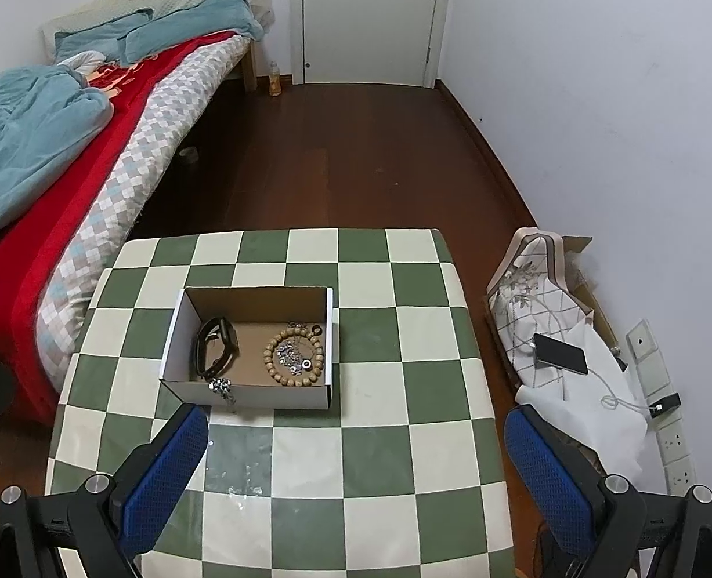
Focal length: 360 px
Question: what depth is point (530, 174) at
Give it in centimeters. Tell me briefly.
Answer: The camera sees point (530, 174) at a depth of 119.0 centimeters.

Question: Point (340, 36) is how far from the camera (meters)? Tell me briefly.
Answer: The camera sees point (340, 36) at a depth of 1.818 meters.

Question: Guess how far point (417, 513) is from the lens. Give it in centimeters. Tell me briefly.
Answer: The estimated depth of point (417, 513) from the camera is 31.9 centimeters.

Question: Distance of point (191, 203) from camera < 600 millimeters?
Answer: no

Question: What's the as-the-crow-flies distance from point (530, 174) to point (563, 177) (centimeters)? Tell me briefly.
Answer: Between point (530, 174) and point (563, 177), the distance is 22.3 centimeters.

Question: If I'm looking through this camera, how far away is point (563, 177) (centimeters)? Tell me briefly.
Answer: Relative to the camera, point (563, 177) sits at a depth of 97.9 centimeters.

